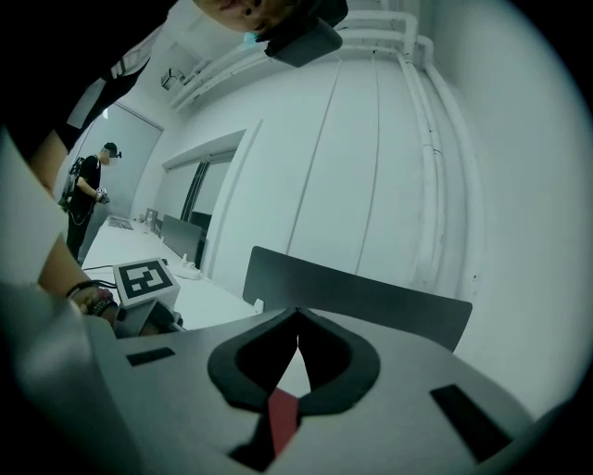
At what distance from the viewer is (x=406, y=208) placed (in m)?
0.464

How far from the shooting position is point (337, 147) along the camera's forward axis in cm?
59.3

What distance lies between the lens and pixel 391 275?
456 mm

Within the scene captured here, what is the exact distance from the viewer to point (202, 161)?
4.086 ft

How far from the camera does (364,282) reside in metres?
0.384

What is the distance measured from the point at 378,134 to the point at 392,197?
0.334 m

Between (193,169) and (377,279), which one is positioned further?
(193,169)

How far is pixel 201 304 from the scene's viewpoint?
16.29 inches

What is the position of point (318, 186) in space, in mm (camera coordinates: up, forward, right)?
(230, 602, 84)

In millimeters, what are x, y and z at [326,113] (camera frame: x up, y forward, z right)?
(714, 645, 156)

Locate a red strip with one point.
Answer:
(283,418)

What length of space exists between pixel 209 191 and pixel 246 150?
24.51 inches

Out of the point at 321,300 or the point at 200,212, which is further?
the point at 200,212

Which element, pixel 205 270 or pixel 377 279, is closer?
pixel 377 279

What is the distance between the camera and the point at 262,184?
713 mm

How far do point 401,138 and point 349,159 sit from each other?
0.936 ft

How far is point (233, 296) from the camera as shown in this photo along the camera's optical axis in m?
0.561

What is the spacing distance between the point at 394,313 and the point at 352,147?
68.9cm
